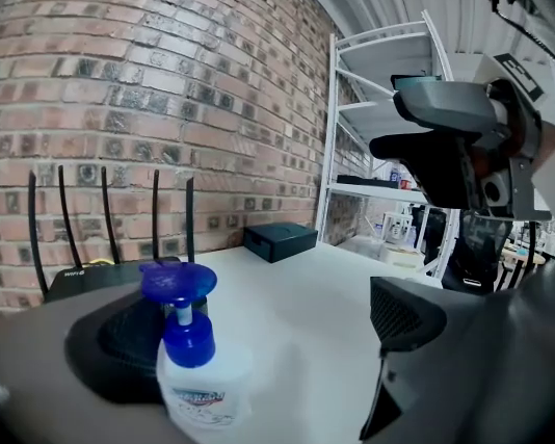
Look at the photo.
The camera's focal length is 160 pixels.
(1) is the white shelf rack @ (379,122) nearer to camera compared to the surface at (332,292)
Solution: no
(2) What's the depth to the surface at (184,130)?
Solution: 321 millimetres, roughly.
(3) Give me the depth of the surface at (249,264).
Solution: Looks like 423 millimetres.
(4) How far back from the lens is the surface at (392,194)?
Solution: It's about 554 millimetres away.
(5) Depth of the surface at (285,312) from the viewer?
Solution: Roughly 266 millimetres.
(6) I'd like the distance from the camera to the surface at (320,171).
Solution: It's 801 millimetres away.
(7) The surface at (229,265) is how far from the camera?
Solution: 401 millimetres, roughly.
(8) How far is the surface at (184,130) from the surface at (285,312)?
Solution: ~466 millimetres
